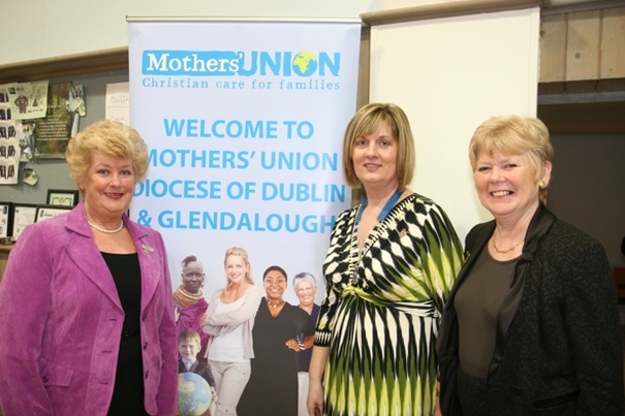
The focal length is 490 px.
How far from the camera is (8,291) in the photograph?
129 cm

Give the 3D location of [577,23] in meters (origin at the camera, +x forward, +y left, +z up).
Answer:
(1.73, -0.93, 0.65)

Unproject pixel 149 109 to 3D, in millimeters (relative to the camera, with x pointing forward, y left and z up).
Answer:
(1913, 643, 386)

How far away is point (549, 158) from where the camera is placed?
4.14ft

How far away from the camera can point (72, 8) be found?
284 centimetres

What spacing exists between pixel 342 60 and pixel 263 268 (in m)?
0.84

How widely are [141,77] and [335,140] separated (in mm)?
809

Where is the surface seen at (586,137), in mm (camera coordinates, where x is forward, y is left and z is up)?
(7283, -4049, 1039)

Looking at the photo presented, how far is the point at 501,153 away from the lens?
4.06 ft

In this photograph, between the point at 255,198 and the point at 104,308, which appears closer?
the point at 104,308

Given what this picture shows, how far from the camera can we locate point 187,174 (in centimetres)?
190

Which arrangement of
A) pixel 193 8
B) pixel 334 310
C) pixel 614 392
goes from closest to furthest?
1. pixel 614 392
2. pixel 334 310
3. pixel 193 8

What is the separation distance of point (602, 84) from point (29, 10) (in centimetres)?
314

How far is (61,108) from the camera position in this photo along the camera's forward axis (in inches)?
109

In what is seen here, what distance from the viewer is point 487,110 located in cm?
172

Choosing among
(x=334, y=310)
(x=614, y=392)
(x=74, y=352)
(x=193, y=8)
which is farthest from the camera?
(x=193, y=8)

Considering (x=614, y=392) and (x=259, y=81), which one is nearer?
(x=614, y=392)

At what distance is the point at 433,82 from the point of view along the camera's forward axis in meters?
1.79

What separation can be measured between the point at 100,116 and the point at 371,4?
158 centimetres

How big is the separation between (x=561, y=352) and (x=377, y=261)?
512 mm

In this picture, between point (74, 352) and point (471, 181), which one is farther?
point (471, 181)

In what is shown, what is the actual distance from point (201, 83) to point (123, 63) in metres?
0.93

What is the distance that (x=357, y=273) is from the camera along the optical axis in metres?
1.45
